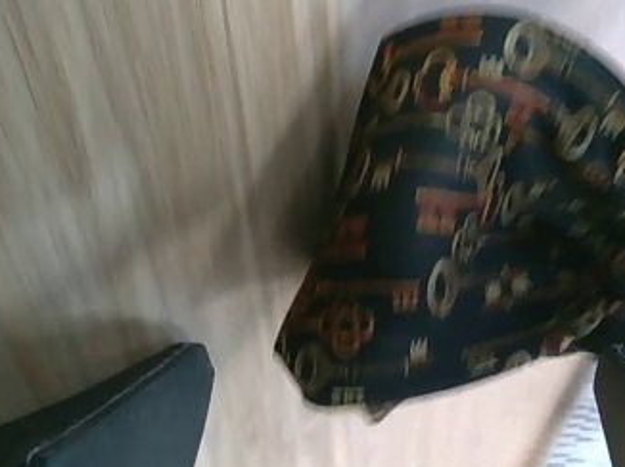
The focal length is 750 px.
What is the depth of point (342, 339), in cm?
14.2
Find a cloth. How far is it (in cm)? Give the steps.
Location: (491, 236)
Edge pixels: (466, 384), (477, 15)
Apparent span = sqrt((477 - 466)^2 + (384 - 15)^2) = 369 px
True span ≈ 7.4 cm
Depth = focal length * true span / apparent span = 750 * 7.4 / 369 = 15.0 cm
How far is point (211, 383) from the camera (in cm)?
15.5
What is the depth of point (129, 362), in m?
0.136
